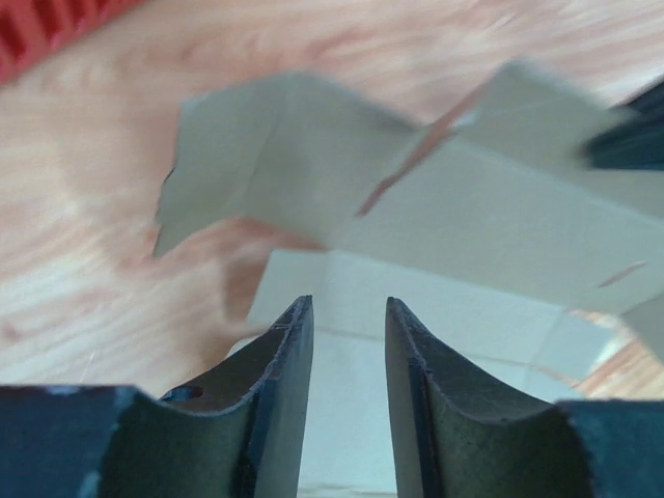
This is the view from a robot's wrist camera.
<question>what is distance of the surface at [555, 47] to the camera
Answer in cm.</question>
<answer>37.9 cm</answer>
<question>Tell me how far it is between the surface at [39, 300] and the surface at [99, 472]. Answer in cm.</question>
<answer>23.3 cm</answer>
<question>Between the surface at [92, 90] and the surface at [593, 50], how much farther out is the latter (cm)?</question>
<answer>15.0 cm</answer>
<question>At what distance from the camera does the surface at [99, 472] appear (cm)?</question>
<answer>3.0 cm</answer>
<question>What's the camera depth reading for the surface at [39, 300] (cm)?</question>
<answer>22.5 cm</answer>
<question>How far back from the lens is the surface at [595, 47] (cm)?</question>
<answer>39.7 cm</answer>
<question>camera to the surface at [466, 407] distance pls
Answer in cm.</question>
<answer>6.4 cm</answer>
